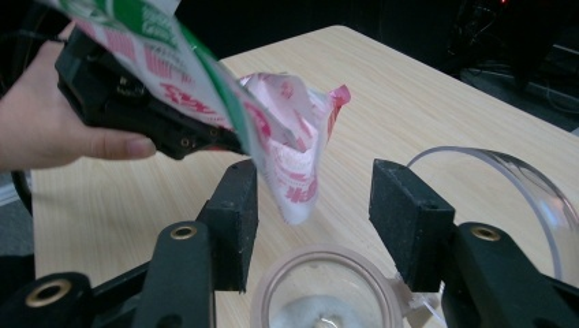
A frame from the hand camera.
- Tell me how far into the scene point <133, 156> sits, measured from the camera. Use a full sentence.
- Point <133, 156> appears at a camera distance of 19.4 centimetres.
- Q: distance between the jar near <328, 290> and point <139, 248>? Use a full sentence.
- The jar near <328, 290> and point <139, 248> sit about 19.8 centimetres from each other.
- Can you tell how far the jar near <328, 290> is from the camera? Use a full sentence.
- The depth of the jar near <328, 290> is 18.7 centimetres.
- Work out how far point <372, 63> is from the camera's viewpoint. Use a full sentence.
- The camera's distance to point <372, 63> comes out to 52.6 centimetres.
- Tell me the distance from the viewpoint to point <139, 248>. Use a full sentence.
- In camera coordinates, point <139, 248> has a depth of 28.8 centimetres.
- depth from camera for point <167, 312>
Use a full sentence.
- Measured from the camera, point <167, 312> is 4.8 centimetres away.
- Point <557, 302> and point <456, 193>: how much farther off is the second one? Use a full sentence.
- With point <557, 302> set to zero depth, point <456, 193> sits at 27.1 centimetres.
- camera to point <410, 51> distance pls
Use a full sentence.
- Relative to the camera, point <410, 51> sits at a depth of 153.0 centimetres.
